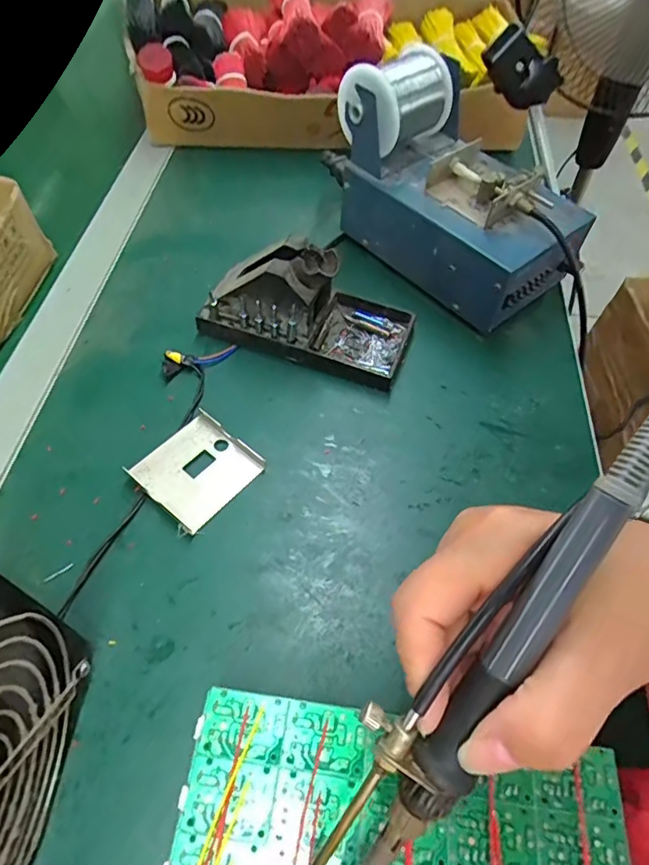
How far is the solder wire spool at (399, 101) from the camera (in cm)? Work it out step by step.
Opposite edges: (339, 122), (452, 82)
True span ≈ 10.3 cm
Span in pixels = √((452 − 339)² + (122 − 82)²) = 120 px
Focal length ≈ 540 px
Depth = focal length × true span / span in pixels = 540 × 10.3 / 120 = 46.4 cm
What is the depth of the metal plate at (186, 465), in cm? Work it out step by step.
Opposite edges: (156, 504), (231, 435)
True span ≈ 6.9 cm
Span in pixels = √((231 − 156)² + (504 − 435)²) = 102 px
Depth = focal length × true span / span in pixels = 540 × 6.9 / 102 = 36.5 cm
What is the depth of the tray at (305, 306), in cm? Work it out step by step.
Opposite edges: (220, 281), (411, 341)
True span ≈ 15.6 cm
Span in pixels = √((411 − 220)² + (341 − 281)²) = 200 px
Depth = focal length × true span / span in pixels = 540 × 15.6 / 200 = 42.1 cm
